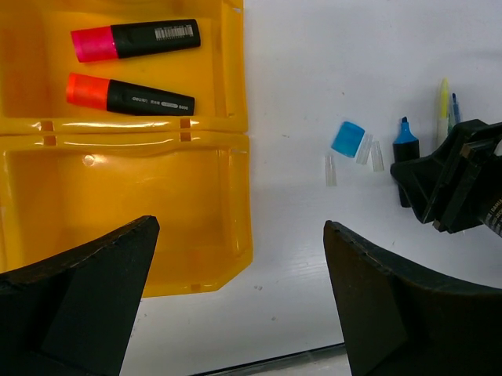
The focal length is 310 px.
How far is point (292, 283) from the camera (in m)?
0.33
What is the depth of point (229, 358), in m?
0.33
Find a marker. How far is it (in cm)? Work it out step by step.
Location: (112, 95)
Edge pixels: (67, 87), (193, 111)
Span in the image = √((193 − 67)² + (111 − 87)²) = 128 px
True span ≈ 10.4 cm
Depth = focal length × true span ÷ span in the image = 310 × 10.4 ÷ 128 = 25.2 cm
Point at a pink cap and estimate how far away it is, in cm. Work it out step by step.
Location: (95, 45)
Edge pixels: (75, 47), (114, 42)
Span in the image = √((114 − 75)² + (47 − 42)²) = 39 px
True span ≈ 3.1 cm
Depth = focal length × true span ÷ span in the image = 310 × 3.1 ÷ 39 = 24.6 cm
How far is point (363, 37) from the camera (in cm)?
32.1
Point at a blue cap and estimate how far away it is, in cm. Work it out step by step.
Location: (351, 133)
Edge pixels: (342, 154), (355, 125)
Span in the image = √((355 − 342)² + (154 − 125)²) = 32 px
True span ≈ 3.3 cm
Depth = focal length × true span ÷ span in the image = 310 × 3.3 ÷ 32 = 32.0 cm
